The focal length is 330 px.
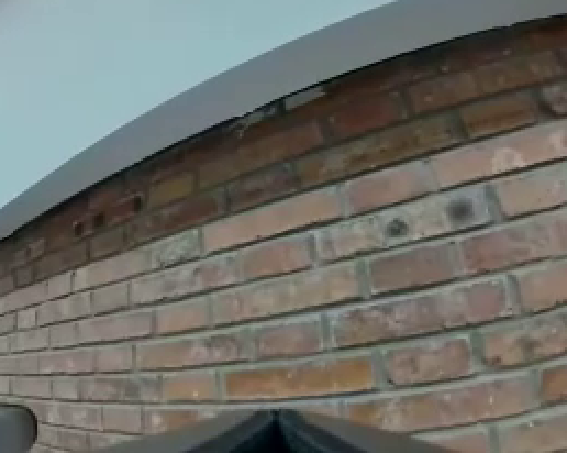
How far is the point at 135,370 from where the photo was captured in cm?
54.0

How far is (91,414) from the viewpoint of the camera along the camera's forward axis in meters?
0.563

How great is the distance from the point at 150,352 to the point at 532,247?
603 mm

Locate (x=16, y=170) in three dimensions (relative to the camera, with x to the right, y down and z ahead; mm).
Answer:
(-567, -128, 593)

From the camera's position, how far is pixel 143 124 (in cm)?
48.0

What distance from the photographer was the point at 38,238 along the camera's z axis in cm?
75.6

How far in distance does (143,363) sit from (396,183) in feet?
1.679

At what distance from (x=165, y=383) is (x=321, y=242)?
354mm

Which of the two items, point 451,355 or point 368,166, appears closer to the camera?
point 451,355

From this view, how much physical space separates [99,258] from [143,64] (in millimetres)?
394

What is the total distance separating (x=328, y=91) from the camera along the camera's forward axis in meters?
0.507

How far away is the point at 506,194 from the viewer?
0.381 metres

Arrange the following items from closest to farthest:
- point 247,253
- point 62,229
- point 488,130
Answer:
point 488,130 < point 247,253 < point 62,229

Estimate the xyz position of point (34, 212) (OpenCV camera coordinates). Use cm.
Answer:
(-57.7, -4.1, 66.4)

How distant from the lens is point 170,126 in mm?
502

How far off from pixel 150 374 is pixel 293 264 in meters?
0.325

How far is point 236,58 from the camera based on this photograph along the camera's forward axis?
407 millimetres

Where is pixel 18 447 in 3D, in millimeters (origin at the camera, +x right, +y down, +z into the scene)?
(-138, 113, 123)

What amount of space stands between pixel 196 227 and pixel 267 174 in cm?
15.0

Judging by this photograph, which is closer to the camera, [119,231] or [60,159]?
[60,159]

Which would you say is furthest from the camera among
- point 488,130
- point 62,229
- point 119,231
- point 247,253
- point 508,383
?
point 62,229

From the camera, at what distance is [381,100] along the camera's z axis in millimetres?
472

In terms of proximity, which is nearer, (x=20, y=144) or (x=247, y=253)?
(x=247, y=253)
